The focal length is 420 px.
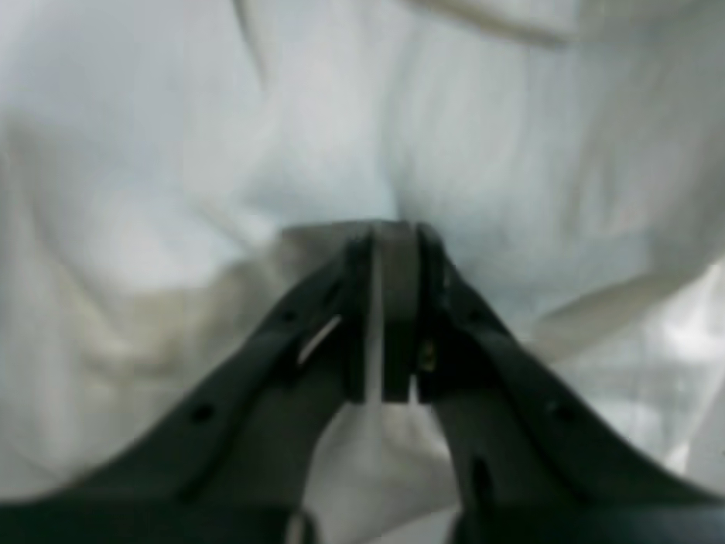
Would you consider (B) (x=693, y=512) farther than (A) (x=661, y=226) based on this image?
No

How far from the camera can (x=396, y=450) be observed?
0.136 m

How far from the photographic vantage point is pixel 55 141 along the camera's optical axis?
0.116 m

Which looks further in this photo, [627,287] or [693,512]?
[627,287]

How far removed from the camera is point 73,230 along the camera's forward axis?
0.389 feet

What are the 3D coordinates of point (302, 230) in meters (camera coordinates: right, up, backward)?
(-0.017, 0.012, -0.123)

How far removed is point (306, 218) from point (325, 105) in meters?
0.032

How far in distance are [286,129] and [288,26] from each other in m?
0.027

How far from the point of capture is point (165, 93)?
0.385ft

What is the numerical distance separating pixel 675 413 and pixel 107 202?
0.601 ft

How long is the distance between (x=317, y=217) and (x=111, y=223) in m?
0.056

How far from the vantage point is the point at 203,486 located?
5.2cm

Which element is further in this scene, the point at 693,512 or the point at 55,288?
the point at 55,288

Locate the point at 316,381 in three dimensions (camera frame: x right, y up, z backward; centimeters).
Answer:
(-0.9, -2.2, -8.5)

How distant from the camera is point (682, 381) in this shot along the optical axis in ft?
0.413

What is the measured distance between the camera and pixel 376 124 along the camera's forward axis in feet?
0.404

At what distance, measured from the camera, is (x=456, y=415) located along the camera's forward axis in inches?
3.39

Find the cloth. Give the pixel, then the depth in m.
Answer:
(505, 148), 0.126 m
